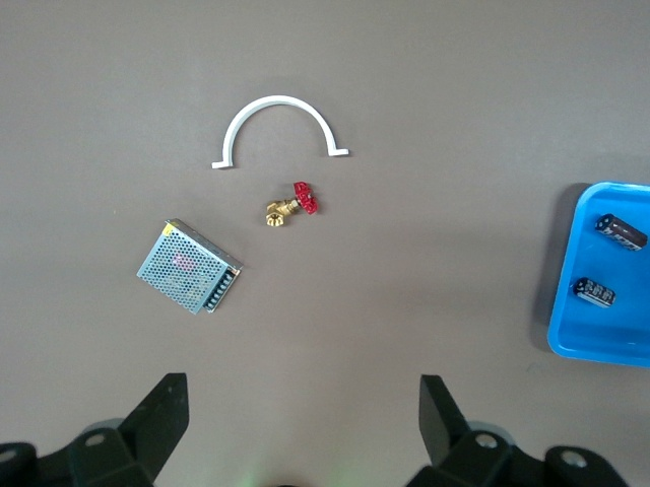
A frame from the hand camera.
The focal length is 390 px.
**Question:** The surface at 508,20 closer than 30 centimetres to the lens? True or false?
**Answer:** False.

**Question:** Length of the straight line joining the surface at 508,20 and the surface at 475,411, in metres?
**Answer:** 0.595 metres

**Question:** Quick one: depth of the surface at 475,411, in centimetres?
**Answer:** 64.7 centimetres, roughly.

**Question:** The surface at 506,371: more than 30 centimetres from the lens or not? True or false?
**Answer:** True.

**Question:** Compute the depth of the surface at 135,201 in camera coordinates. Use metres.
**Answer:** The surface at 135,201 sits about 0.615 metres away.

